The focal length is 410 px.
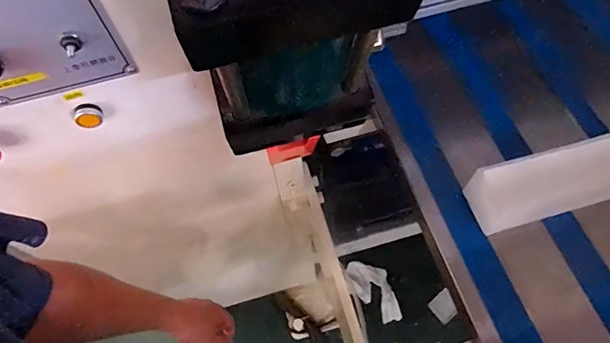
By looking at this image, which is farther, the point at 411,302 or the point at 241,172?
the point at 411,302

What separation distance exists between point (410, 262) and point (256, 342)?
568mm

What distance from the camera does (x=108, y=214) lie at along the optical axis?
685 mm

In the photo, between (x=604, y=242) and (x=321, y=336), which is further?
(x=321, y=336)

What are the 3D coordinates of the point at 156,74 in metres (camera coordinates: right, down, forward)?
(-0.161, -0.105, 0.447)

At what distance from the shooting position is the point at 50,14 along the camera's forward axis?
1.174 ft

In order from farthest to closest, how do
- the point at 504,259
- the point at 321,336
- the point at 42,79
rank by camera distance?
the point at 321,336, the point at 504,259, the point at 42,79

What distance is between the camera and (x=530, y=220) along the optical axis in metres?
0.692

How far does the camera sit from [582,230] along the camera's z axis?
74.9cm

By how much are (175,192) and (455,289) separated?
1.665 ft

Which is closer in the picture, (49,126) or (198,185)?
(49,126)

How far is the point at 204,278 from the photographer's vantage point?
3.442 ft

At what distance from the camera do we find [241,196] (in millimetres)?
735

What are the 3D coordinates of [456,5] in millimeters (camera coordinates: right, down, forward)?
(232, -254, 632)

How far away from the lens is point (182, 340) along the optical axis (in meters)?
0.574

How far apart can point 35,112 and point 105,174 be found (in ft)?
0.485

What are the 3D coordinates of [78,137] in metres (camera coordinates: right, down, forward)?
(-0.271, -0.040, 0.494)

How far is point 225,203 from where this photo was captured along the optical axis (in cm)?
74.5

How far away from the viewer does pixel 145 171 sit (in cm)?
59.9

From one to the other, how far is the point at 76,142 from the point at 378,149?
2.594ft

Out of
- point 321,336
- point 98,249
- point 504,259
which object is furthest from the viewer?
point 321,336

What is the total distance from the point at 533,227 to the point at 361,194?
561 millimetres

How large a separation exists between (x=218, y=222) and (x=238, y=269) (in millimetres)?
312
